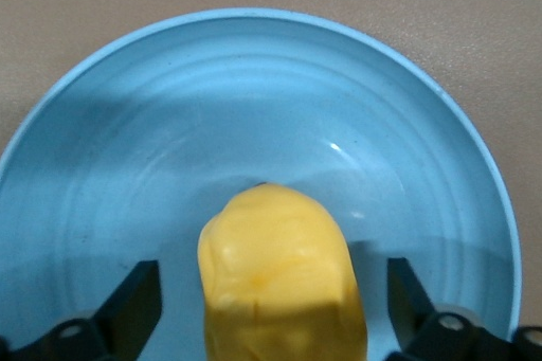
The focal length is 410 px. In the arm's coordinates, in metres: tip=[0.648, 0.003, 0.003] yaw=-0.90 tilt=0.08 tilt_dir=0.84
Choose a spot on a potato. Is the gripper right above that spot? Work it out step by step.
Potato: at (278, 290)
Where the gripper would land: (273, 270)
Gap right in the image: about 0.005 m
Gap up in the image: about 0.014 m, after correcting for the viewing angle (in raw pixels, the point is below the landing spot)
Image right, in the arm's axes = (cos(yaw), sin(yaw)) = (cos(-0.90), sin(-0.90)) = (0.622, -0.783)
Image up, in the arm's axes = (-sin(yaw), cos(yaw)) = (0.783, 0.622)
Move = gap right * image right + gap up * image up = 0.005 * (0.622, -0.783) + 0.014 * (0.783, 0.622) = (0.014, 0.005) m
Target = tip + move = (0.648, 0.003) + (0.014, 0.005) = (0.662, 0.008) m
Length of the move = sqrt(0.014^2 + 0.005^2) = 0.015 m
Lined up (within 0.02 m)? 0.015 < 0.02, so yes
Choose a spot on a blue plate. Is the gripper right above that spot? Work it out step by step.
Blue plate: at (119, 174)
Where the gripper would land: (273, 270)
Gap right in the image: about -0.060 m
Gap up in the image: about 0.040 m
Image right, in the arm's axes = (cos(yaw), sin(yaw)) = (cos(-0.90), sin(-0.90)) = (0.622, -0.783)
Image up, in the arm's axes = (-sin(yaw), cos(yaw)) = (0.783, 0.622)
Move = gap right * image right + gap up * image up = -0.060 * (0.622, -0.783) + 0.040 * (0.783, 0.622) = (-0.006, 0.072) m
Target = tip + move = (0.648, 0.003) + (-0.006, 0.072) = (0.642, 0.075) m
Length of the move = sqrt((-0.006)^2 + 0.072^2) = 0.072 m
Lined up (within 0.02 m)? 0.072 >= 0.02, so no
